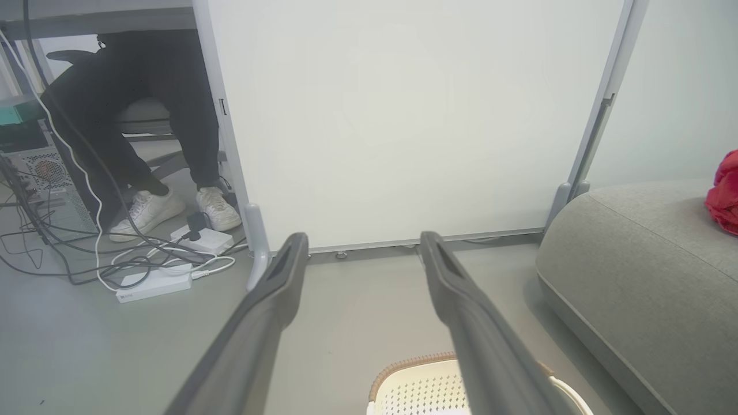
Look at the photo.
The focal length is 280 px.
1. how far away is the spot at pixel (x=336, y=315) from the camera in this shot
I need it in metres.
0.750 m
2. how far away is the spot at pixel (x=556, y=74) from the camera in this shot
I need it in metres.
0.720 m
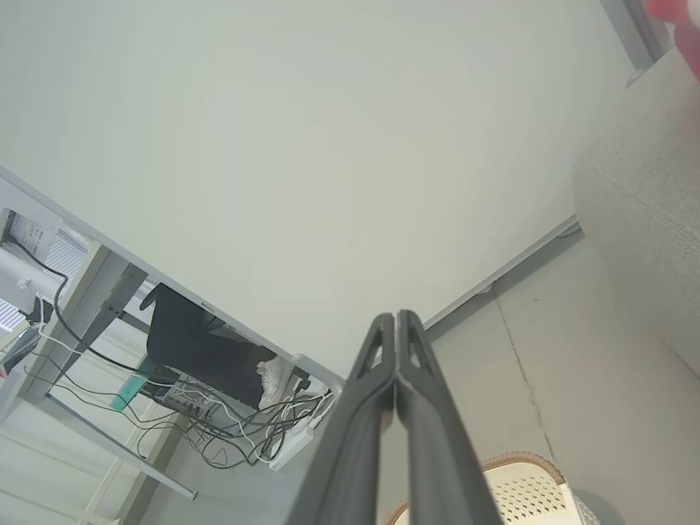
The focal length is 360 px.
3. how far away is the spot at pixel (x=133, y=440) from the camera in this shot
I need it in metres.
2.308 m
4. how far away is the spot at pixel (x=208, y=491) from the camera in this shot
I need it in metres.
1.505 m
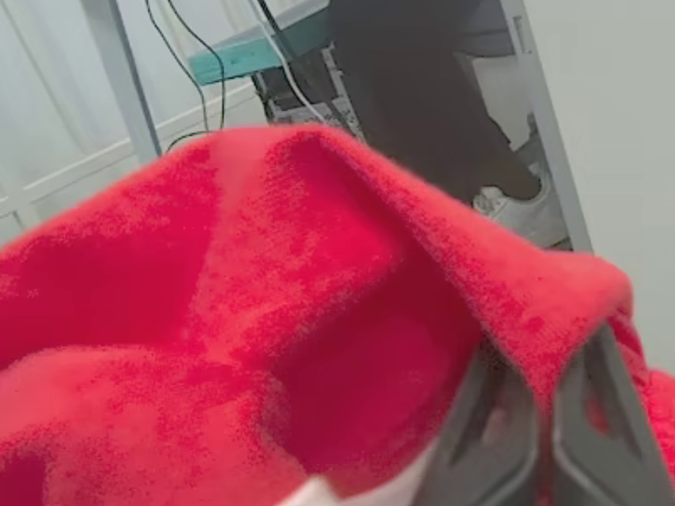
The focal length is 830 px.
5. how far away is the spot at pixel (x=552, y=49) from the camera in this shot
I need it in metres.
0.755 m
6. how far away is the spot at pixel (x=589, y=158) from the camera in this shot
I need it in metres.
0.787 m
